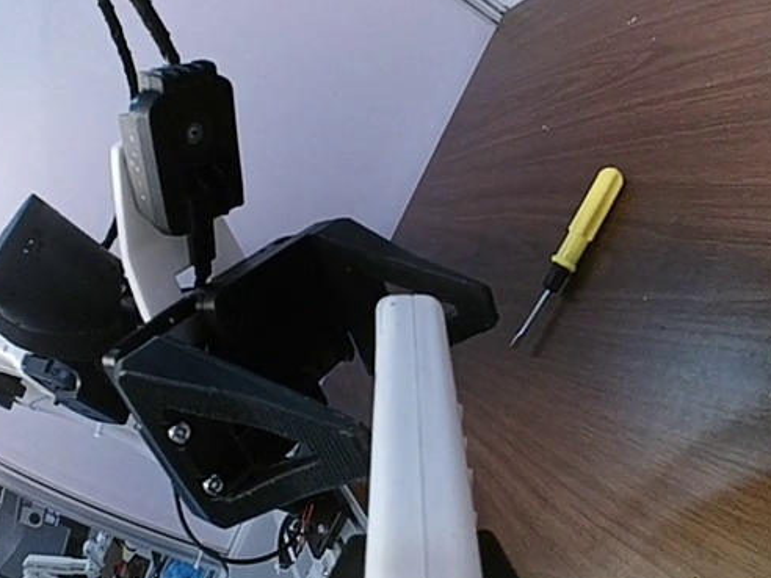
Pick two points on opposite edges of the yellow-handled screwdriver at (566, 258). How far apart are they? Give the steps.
Physical span ≈ 14.0 cm
Edges: (522, 338), (616, 169)
Span in the image = √((616 − 522)² + (338 − 169)²) = 193 px
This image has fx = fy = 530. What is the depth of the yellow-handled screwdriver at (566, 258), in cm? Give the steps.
Distance from the camera = focal length × physical span / span in the image = 530 × 14.0 / 193 = 38.4 cm
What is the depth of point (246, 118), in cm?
71.1
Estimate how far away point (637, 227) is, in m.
0.333
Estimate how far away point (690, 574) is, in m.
0.191
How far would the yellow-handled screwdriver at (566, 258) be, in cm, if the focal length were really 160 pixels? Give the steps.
Distance from the camera = focal length × physical span / span in the image = 160 × 14.0 / 193 = 11.6 cm
